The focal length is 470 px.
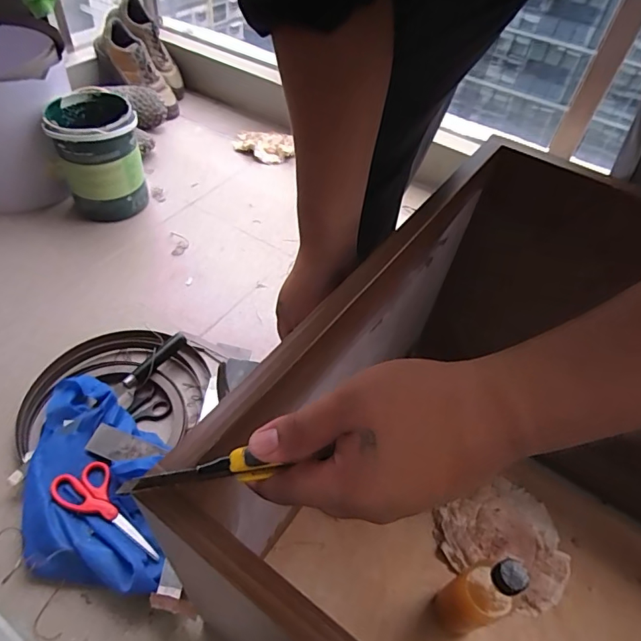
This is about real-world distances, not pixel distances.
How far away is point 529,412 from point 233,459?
152 millimetres

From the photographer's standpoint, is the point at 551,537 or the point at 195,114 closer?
the point at 551,537

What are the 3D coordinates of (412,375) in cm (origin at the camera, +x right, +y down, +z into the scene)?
(4.5, 2.7, 23.4)

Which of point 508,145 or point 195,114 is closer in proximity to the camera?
point 508,145

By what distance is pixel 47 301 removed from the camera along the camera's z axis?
879 mm

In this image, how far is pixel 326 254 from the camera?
45.1 cm

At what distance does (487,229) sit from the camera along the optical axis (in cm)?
64.1

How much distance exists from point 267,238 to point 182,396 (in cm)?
44.0

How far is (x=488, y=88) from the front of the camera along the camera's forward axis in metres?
0.616

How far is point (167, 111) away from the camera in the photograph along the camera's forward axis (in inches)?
50.29

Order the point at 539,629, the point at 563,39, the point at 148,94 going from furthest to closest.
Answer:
the point at 148,94 → the point at 539,629 → the point at 563,39

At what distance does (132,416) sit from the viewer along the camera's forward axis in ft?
2.390

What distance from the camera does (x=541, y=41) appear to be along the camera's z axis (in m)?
0.559

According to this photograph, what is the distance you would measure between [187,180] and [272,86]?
54.7cm

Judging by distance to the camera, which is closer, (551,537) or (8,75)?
(551,537)

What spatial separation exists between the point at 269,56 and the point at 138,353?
3.562 ft

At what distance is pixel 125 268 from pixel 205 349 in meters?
0.281

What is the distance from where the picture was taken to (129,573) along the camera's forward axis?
560mm

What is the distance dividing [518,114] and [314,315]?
47.4 cm

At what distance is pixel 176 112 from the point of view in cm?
131.4

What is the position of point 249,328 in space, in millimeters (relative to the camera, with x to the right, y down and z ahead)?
(-137, 16, 891)

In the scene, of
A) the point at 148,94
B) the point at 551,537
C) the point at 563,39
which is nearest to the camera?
the point at 563,39

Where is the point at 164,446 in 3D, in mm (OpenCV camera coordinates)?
(-231, 186, 679)
